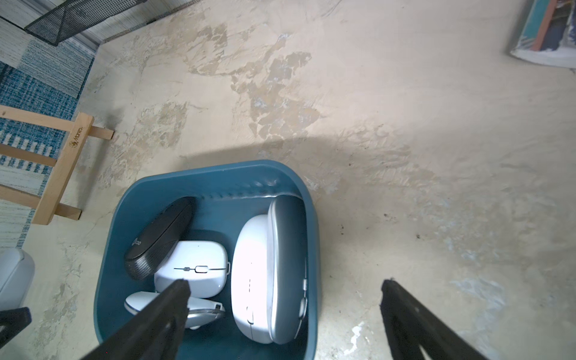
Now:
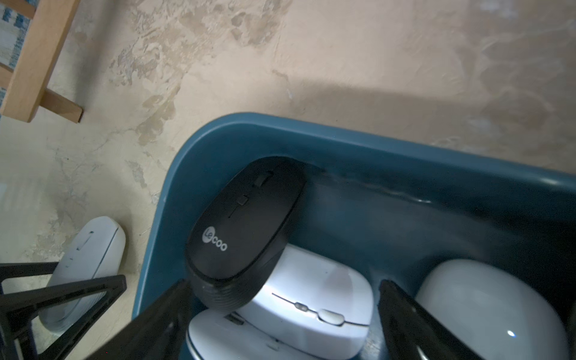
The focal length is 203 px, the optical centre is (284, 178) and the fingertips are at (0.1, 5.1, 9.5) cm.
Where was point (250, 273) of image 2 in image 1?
[150, 251]
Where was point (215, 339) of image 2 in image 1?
[139, 297]
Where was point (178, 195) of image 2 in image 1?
[119, 229]
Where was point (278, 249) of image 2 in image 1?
[170, 240]
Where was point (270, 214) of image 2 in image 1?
[163, 223]
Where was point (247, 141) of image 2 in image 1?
[153, 192]
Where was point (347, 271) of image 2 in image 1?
[209, 242]
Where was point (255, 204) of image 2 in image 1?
[158, 220]
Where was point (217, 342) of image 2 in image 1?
[141, 298]
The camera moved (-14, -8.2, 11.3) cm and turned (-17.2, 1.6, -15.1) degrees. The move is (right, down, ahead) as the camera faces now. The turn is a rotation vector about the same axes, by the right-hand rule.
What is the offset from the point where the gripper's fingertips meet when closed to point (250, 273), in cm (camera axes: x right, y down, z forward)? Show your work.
In image 1: (150, 251)
Lens distortion: small
Without the rotation = (150, 251) rotated by (17.2, -1.6, 15.1) degrees = (140, 152)
Shift in y = 152 - 273 = -121 px
Pixels from centre = 152 - 178 = -26 px
Depth = (focal length * move down - pixels from centre * move ahead) / shift = (203 * (-8.2) - (-26) * 11.3) / (-121) = (-1664.6 - (-293.8)) / (-121) = -1370.8 / (-121) = 11.3 cm
Right of the camera: about -1.9 cm
Down from the camera: about 5.0 cm
Offset = (right, down, depth) - fingertips = (-1.9, 5.0, 11.3) - (0.1, 5.1, 9.5) = (-2.0, -0.1, 1.8) cm
Would closing now pinch that exact spot? no
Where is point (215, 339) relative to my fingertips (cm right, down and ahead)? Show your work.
In image 1: (139, 297)
Lens distortion: small
Without the rotation = (139, 297) rotated by (17.2, -1.6, 15.1) degrees = (127, 190)
Shift in y = 190 - 339 = -149 px
Pixels from centre = 190 - 178 = 12 px
Depth = (focal length * move down - pixels from centre * move ahead) / shift = (203 * (-8.2) - 12 * 11.3) / (-149) = (-1664.6 - 135.6) / (-149) = -1800.2 / (-149) = 12.1 cm
Right of the camera: about -4.2 cm
Down from the camera: about 9.0 cm
Offset = (right, down, depth) - fingertips = (-4.2, 9.0, 12.1) - (0.1, 5.1, 9.5) = (-4.3, 3.9, 2.6) cm
Would closing now pinch that exact spot? no
